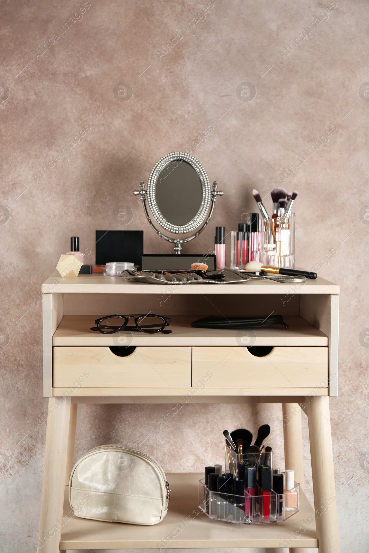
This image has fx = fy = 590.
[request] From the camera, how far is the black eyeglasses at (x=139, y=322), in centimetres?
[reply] 110.3 cm
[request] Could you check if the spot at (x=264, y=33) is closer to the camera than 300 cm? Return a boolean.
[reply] True
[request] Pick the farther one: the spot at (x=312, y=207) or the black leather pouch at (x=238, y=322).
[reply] The spot at (x=312, y=207)
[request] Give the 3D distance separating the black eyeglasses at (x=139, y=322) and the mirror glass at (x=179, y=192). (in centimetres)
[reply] 27.0 cm
